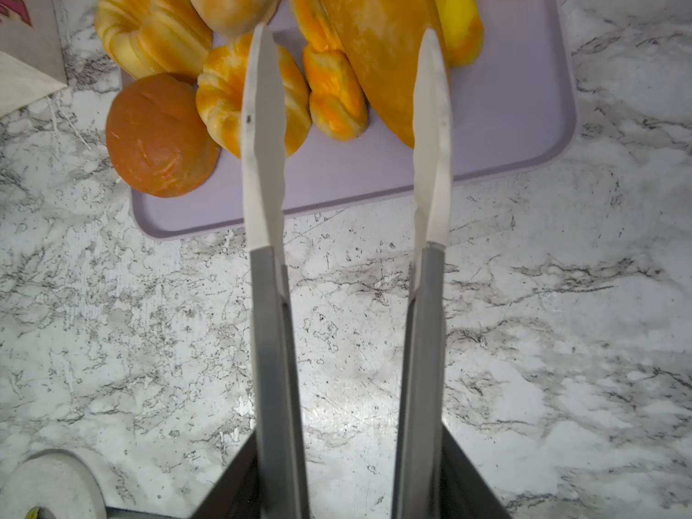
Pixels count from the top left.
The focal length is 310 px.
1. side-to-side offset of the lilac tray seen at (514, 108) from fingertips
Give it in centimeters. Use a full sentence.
The left/right displacement of the lilac tray seen at (514, 108) relative to the tool tip is 12.9 centimeters right.
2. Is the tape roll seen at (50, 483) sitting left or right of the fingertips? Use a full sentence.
For alignment with the tape roll seen at (50, 483), the direction of travel is left.
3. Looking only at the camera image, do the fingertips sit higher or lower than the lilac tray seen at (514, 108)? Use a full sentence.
The fingertips are lower in the camera image.
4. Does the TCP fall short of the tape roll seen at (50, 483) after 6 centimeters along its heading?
Yes.
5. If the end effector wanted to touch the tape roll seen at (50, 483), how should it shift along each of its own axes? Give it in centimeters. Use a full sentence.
In the end effector's own frame, reaching the tape roll seen at (50, 483) takes a move of 28.6 centimeters left, 22.1 centimeters down and 11.4 centimeters forward.
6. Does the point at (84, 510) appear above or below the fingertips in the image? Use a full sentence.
The point at (84, 510) appears below the fingertips in the image.
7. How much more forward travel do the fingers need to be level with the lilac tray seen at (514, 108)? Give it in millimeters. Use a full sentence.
The approach-axis offset between the TCP and the lilac tray seen at (514, 108) is 201 millimeters.
